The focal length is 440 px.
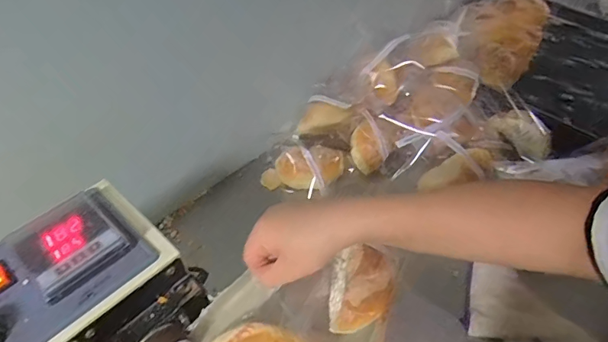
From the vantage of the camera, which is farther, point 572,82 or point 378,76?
point 572,82

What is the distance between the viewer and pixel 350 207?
14.91 inches

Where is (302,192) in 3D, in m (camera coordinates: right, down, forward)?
(-0.002, 0.037, 0.751)

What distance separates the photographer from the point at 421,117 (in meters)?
0.732

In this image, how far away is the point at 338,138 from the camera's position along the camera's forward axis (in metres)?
0.756

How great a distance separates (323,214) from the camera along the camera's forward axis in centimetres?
38.4

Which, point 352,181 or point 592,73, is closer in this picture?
point 352,181

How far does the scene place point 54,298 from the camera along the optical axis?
1.139 feet

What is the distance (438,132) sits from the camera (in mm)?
722

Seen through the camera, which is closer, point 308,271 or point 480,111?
point 308,271

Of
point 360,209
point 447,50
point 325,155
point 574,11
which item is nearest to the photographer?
point 360,209

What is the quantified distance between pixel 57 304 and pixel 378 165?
1.751 ft

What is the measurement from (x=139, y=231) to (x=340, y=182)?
0.412 meters

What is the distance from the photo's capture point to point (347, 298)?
41.3cm

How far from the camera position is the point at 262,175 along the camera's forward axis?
0.759m

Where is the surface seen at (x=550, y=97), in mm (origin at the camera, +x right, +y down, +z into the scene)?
(478, -143, 849)

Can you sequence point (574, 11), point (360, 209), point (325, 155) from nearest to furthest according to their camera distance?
point (360, 209) → point (325, 155) → point (574, 11)

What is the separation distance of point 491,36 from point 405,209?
2.368 feet

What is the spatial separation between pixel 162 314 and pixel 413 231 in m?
0.232

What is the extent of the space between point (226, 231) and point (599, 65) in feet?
2.661

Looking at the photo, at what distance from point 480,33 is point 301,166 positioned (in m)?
0.526

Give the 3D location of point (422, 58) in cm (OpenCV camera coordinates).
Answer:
(22.2, -21.2, 82.5)
